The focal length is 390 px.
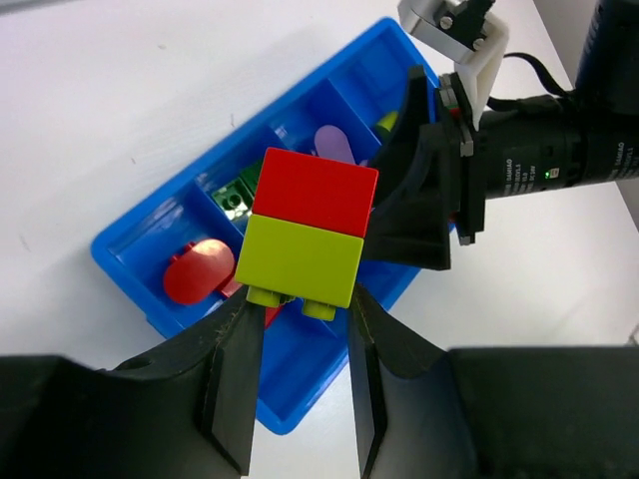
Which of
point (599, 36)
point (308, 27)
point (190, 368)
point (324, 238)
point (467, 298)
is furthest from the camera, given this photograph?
point (467, 298)

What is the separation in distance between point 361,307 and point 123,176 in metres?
0.308

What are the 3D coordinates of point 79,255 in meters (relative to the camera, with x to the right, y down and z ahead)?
(-0.202, 0.013, 0.321)

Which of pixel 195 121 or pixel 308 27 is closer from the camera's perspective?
pixel 195 121

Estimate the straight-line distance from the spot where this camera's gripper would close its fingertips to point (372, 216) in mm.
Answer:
118

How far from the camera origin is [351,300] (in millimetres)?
118

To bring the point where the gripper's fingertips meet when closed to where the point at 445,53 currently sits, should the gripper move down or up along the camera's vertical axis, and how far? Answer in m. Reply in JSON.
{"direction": "up", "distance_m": 0.113}

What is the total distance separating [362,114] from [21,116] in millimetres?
325

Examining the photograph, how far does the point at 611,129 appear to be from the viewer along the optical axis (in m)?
0.214

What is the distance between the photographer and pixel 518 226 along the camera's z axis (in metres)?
0.541

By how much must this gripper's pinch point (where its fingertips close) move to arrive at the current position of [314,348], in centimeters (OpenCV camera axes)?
(-0.2, 8.1, 20.8)

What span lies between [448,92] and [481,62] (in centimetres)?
2.8

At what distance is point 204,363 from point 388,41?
402 mm

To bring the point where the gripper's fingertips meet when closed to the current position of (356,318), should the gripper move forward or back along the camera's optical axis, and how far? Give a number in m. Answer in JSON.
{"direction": "back", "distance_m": 0.044}

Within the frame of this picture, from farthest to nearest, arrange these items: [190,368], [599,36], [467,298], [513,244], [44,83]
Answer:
[513,244] > [467,298] > [44,83] > [599,36] > [190,368]

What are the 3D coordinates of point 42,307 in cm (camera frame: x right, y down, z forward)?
(-22.3, 5.4, 30.7)

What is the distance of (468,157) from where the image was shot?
21.6 cm

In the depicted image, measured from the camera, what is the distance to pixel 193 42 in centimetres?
38.3

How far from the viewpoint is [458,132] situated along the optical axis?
20.5cm

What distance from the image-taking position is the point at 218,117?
0.384 m

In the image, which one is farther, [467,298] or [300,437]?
[467,298]

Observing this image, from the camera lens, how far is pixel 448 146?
19.9cm

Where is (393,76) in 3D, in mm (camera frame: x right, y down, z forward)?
(76, -177, 420)

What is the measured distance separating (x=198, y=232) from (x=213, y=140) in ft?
0.304

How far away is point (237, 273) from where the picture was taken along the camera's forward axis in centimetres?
10.6

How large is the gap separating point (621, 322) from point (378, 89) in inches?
20.99

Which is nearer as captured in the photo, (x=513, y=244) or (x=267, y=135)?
(x=267, y=135)
